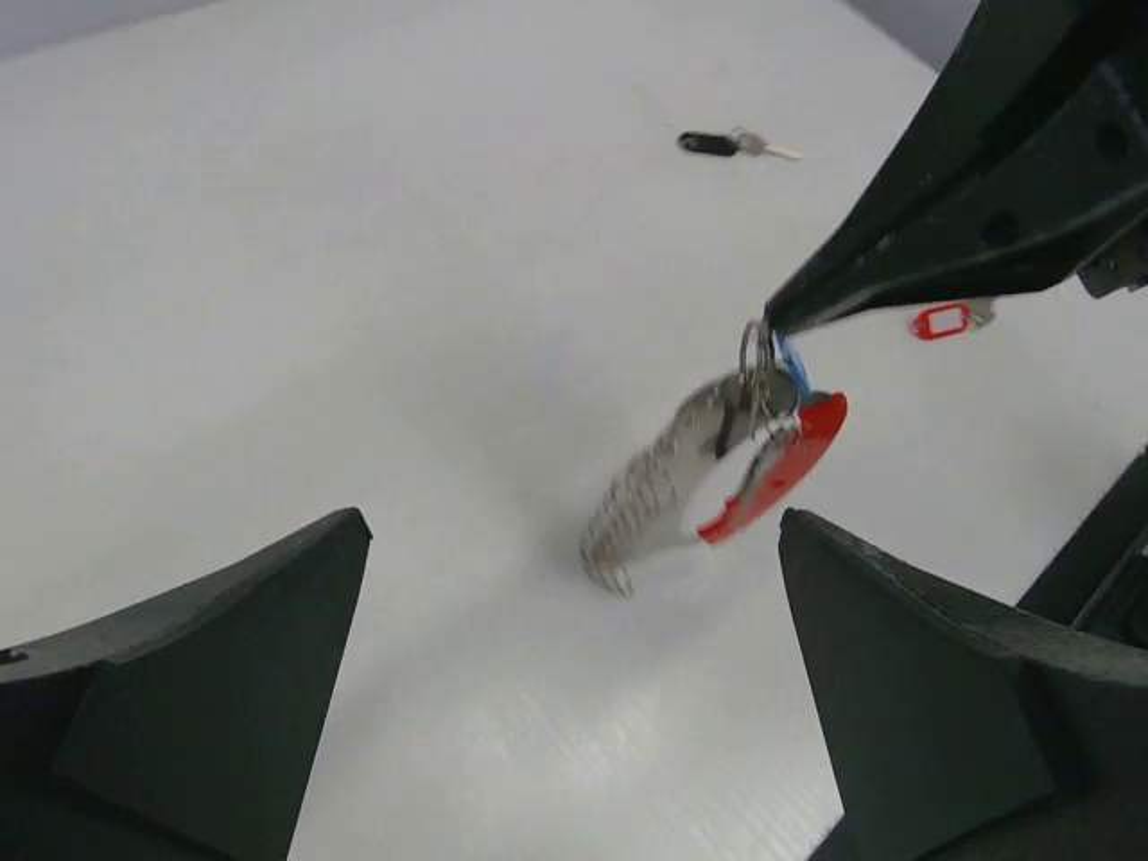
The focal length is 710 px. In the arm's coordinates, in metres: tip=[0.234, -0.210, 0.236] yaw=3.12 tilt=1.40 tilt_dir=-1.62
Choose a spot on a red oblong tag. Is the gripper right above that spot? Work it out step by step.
Red oblong tag: at (822, 420)
Going straight down, the gripper lands at: (511, 699)
Error right in the picture ≈ 0.101 m
Error up in the picture ≈ 0.074 m
Picture right, in the arm's axes = (cos(yaw), sin(yaw)) = (cos(3.12), sin(3.12)) = (-1.000, 0.022)
Picture up, in the arm's axes = (-sin(yaw), cos(yaw)) = (-0.022, -1.000)
Move = error right × picture right + error up × picture up = 0.101 × (-1.000, 0.022) + 0.074 × (-0.022, -1.000) = (-0.103, -0.072) m
Goal = tip + move = (0.234, -0.210) + (-0.103, -0.072) = (0.131, -0.282) m
Distance to move = √((-0.103)² + (-0.072)²) = 0.126 m
Lined up (within 0.02 m)? 0.126 ≥ 0.02, so no
